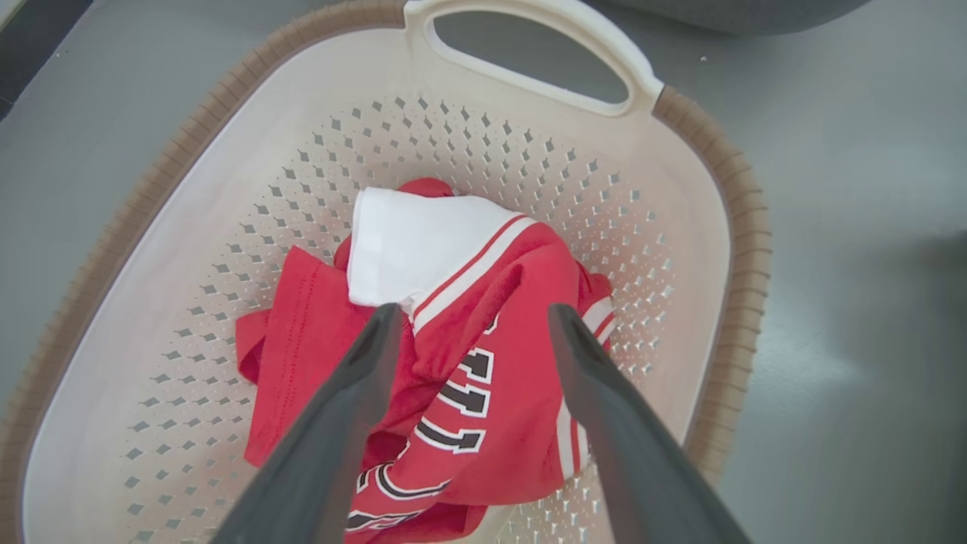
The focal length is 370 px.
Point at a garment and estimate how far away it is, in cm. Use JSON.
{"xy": [478, 440], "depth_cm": 15.4}
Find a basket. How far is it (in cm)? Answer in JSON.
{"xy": [313, 127], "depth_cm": 20.2}
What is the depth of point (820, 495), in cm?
26.2
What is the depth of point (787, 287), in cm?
30.4
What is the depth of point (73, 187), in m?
0.399
